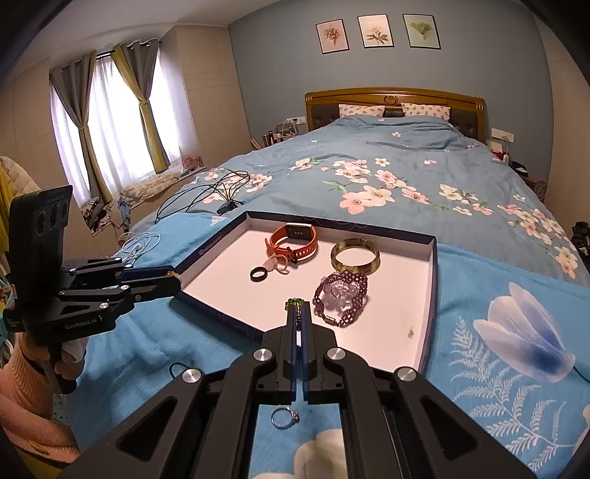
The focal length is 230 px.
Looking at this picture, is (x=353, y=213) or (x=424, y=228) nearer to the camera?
(x=424, y=228)

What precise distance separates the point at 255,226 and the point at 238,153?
8.906ft

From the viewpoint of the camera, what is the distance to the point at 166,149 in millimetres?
2143

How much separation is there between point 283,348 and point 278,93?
2864 millimetres

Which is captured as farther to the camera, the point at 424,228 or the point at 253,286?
the point at 424,228

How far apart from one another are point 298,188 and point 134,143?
93.82 inches

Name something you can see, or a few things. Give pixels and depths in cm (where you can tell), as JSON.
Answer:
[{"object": "green-brown bangle", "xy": [355, 256]}, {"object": "black ring", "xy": [258, 274]}, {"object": "purple bead bracelet", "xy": [341, 297]}, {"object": "orange watch", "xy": [293, 241]}, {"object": "silver ring", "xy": [285, 416]}, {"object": "shallow white tray", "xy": [420, 332], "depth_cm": 18.1}]

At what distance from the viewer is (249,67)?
6.793 feet

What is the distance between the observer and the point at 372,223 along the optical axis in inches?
18.34

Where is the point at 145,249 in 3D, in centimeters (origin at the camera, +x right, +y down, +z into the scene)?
(-31.8, -1.2, 40.0)

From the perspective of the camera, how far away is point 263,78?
6.917 feet

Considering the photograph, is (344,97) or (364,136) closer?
(364,136)

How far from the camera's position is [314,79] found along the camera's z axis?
1870mm

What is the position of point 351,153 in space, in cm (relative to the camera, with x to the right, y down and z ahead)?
(22.8, -42.1, 85.4)

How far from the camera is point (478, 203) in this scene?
1.761 feet

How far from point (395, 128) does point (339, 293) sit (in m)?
1.75

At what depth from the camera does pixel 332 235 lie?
0.32 meters

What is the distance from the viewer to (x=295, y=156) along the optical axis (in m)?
1.03
